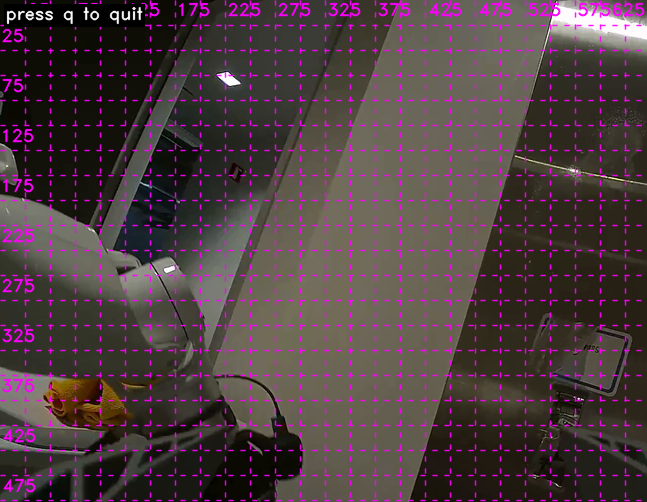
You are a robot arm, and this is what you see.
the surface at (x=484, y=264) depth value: 506 mm
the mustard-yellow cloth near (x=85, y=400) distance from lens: 605 mm
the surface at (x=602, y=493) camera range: 83 mm
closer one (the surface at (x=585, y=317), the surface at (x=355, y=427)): the surface at (x=585, y=317)
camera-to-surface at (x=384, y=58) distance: 799 mm
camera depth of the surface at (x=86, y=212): 1830 mm
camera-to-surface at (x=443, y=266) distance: 586 mm
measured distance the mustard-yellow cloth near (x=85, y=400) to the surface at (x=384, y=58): 660 mm
